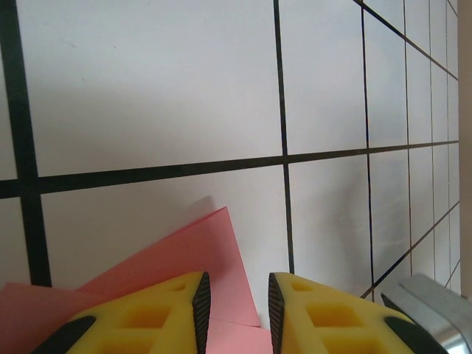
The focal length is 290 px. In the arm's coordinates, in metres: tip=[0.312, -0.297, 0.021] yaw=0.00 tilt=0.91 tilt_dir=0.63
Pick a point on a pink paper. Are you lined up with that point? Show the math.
Pink paper: at (205, 245)
Spot straight below the gripper: (209, 275)
Error right in the image ≈ -0.003 m
Error up in the image ≈ 0.011 m
Image right, in the arm's axes = (cos(yaw), sin(yaw)) = (cos(0.00), sin(0.00)) = (1.000, 0.000)
Image up, in the arm's axes = (-sin(yaw), cos(yaw)) = (0.000, 1.000)
Move = error right × image right + error up × image up = -0.003 × (1.000, 0.000) + 0.011 × (0.000, 1.000) = (-0.003, 0.011) m
Goal = tip + move = (0.312, -0.297) + (-0.003, 0.011) = (0.309, -0.286) m
Distance to move = √((-0.003)² + 0.011²) = 0.011 m
Lined up (within 0.02 m)? 0.011 < 0.02, so yes
